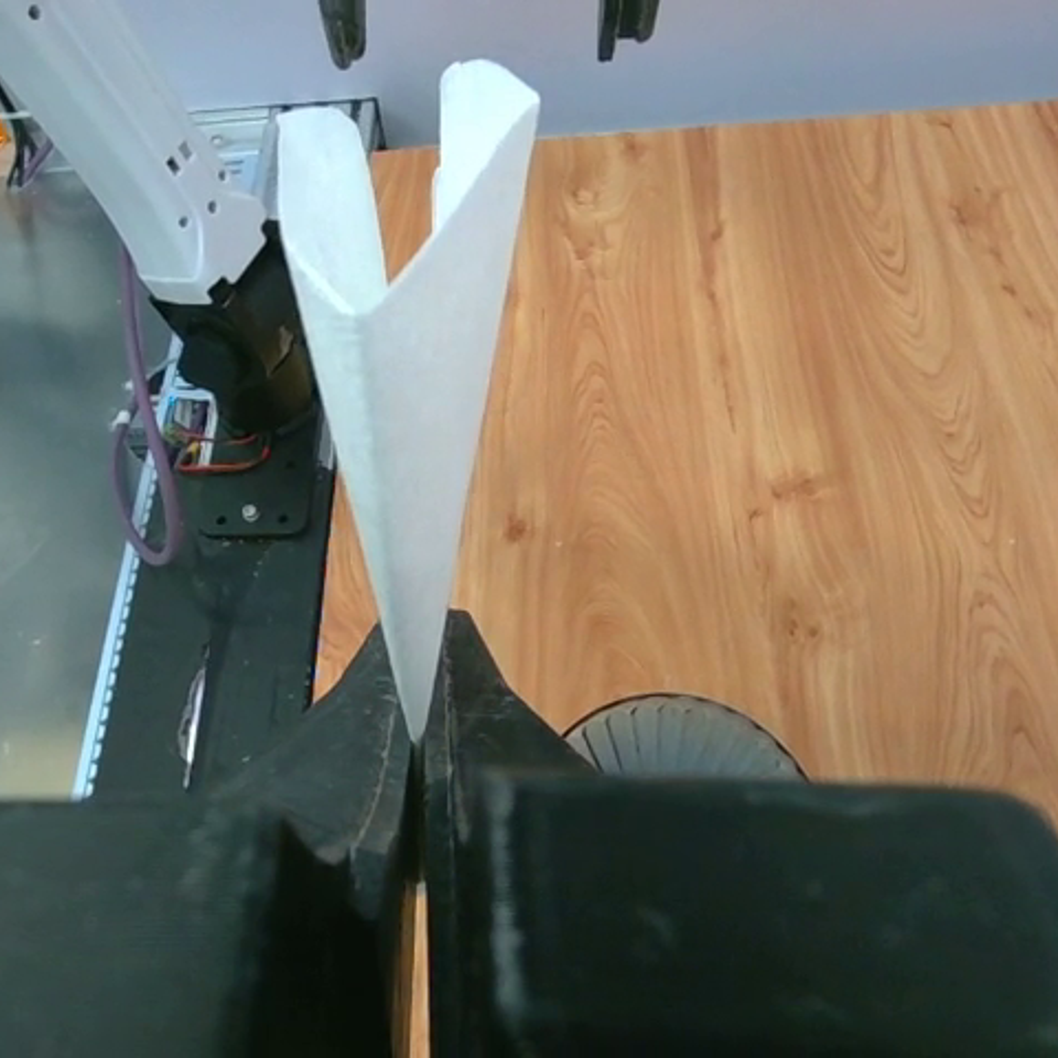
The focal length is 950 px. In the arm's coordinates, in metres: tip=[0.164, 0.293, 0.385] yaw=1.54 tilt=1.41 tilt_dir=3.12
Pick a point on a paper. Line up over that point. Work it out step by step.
Paper: at (404, 336)
Going straight down, the gripper lands at: (482, 935)
Offset right in the picture ≈ 0.010 m (measured parallel to the ground, though from here the point appears left of the landing spot)
Offset up in the picture ≈ -0.001 m
Picture right, in the arm's axes = (cos(yaw), sin(yaw)) = (cos(1.54), sin(1.54)) = (0.031, 1.000)
Picture up, in the arm's axes = (-sin(yaw), cos(yaw)) = (-1.000, 0.031)
Move = offset right * picture right + offset up * picture up = 0.010 * (0.031, 1.000) + (-0.001) * (-1.000, 0.031) = (0.001, 0.010) m
New position = tip + move = (0.164, 0.293) + (0.001, 0.010) = (0.165, 0.303) m
Length of the move = sqrt(0.001^2 + 0.010^2) = 0.010 m
Lined up to begin with (within 0.02 m)? 0.010 < 0.02, so yes
